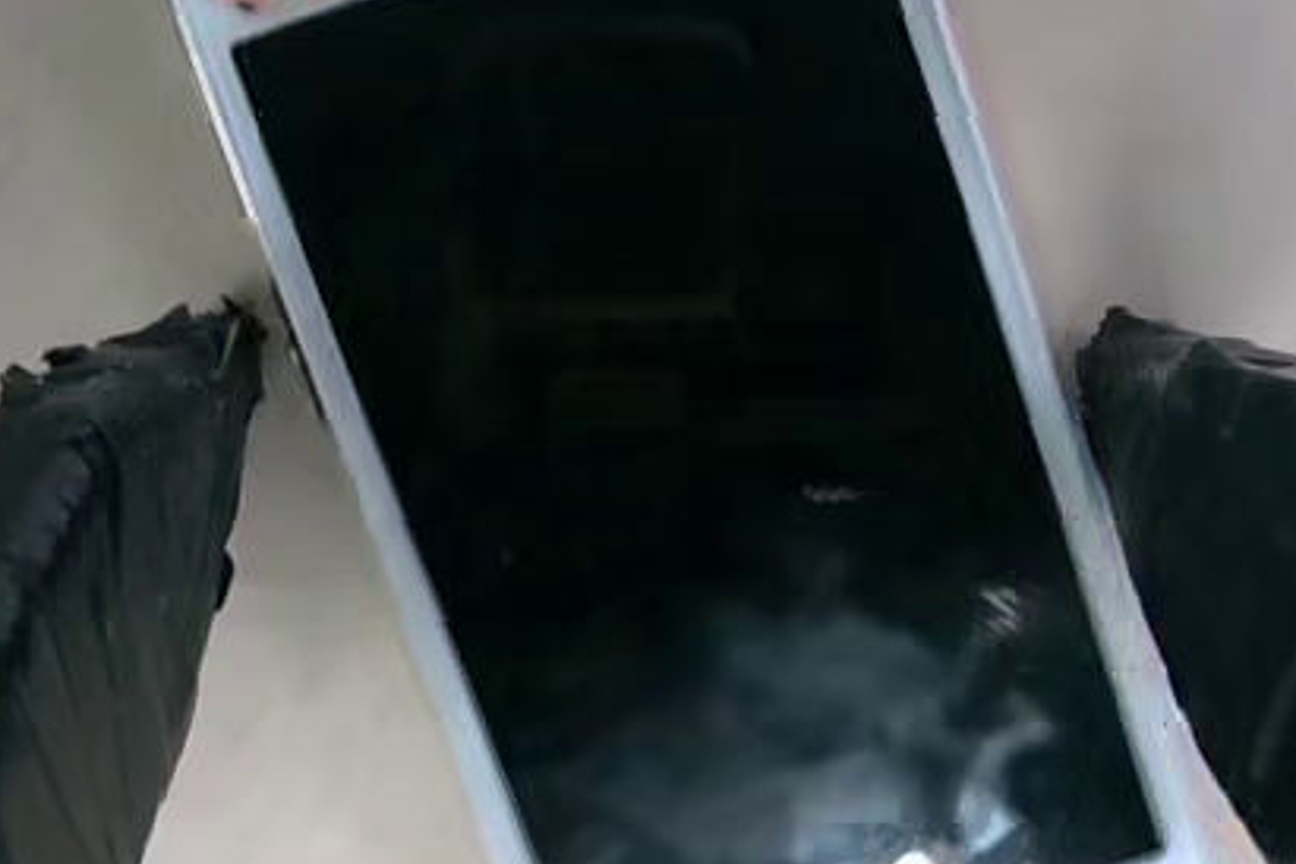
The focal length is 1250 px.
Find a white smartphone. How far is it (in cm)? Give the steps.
Pixel: (556, 1)
Opposite edges: (370, 524), (1031, 304)
Span in pixels = √((1031 − 370)² + (524 − 304)²) = 697 px
True span ≈ 5.5 cm
Distance = focal length × true span / span in pixels = 1250 × 5.5 / 697 = 9.9 cm
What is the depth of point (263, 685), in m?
0.104
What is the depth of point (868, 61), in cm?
9.8
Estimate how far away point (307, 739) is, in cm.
10.4
